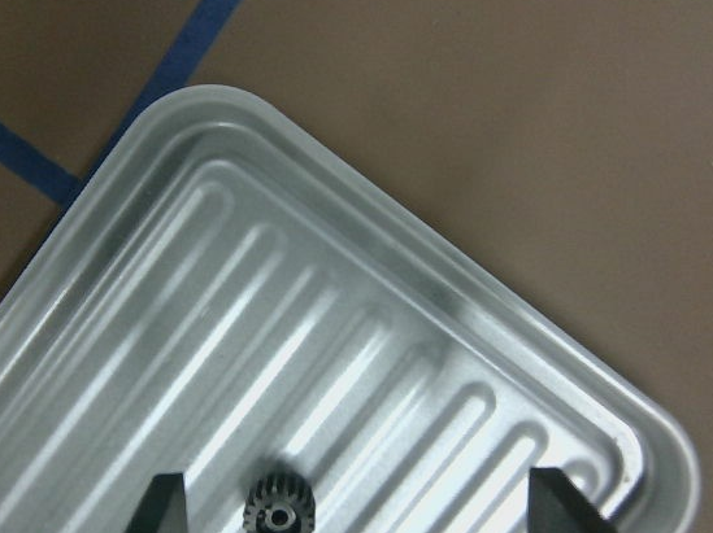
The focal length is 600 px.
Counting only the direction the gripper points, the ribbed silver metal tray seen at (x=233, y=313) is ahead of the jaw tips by 0.027m.
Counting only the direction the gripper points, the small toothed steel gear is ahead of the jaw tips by 0.016m.
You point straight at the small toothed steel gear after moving 0.021m left and 0.017m down.
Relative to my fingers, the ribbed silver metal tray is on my left.
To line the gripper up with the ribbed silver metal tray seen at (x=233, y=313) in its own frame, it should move 0.035m left and 0.042m up.
